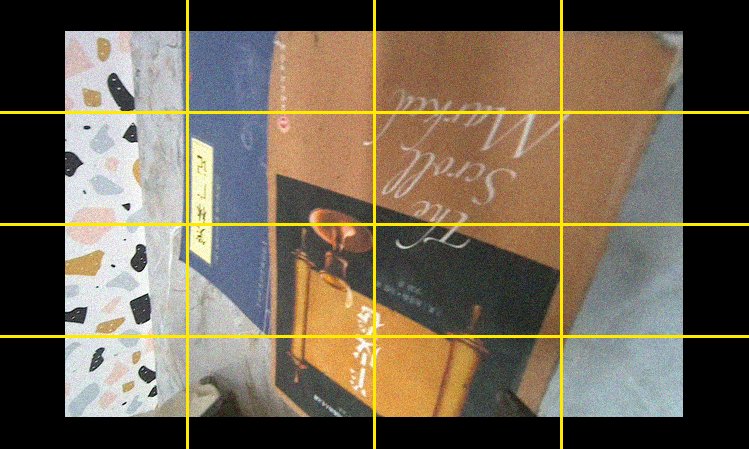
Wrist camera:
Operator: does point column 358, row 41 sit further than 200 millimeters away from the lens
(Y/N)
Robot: N.
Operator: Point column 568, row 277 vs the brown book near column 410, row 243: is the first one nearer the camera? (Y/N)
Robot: Y.
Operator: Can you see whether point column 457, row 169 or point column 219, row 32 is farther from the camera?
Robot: Point column 219, row 32.
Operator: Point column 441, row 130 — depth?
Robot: About 116 millimeters.
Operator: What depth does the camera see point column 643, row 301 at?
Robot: About 111 millimeters.
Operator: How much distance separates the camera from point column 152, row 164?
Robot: About 408 millimeters.
